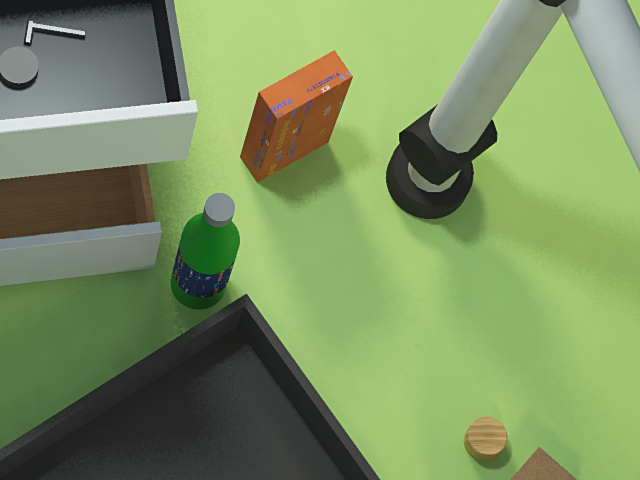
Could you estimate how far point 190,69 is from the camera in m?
2.727

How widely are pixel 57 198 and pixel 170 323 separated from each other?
182mm

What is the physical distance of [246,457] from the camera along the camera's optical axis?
258.1 centimetres

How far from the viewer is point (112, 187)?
2657 mm

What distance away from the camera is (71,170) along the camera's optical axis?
226.2 centimetres

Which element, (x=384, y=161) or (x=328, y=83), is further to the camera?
(x=384, y=161)

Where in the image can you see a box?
(295,116)

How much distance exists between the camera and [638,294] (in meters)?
2.709

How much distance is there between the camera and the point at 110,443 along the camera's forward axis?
2.566 m

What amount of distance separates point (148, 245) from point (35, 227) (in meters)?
0.144

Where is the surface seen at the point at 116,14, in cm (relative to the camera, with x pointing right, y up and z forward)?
(-19.2, 21.2, 232.4)

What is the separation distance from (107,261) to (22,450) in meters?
0.226

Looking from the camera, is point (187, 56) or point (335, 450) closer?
point (335, 450)

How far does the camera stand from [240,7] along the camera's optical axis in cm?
276.1

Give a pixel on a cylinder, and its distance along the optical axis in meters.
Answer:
(485, 438), 2.602 meters

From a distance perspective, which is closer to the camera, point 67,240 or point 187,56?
point 67,240

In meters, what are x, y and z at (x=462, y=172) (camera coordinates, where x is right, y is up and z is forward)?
(0.155, 0.074, 2.691)

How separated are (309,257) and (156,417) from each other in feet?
0.811

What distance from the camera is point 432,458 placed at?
8.569 feet
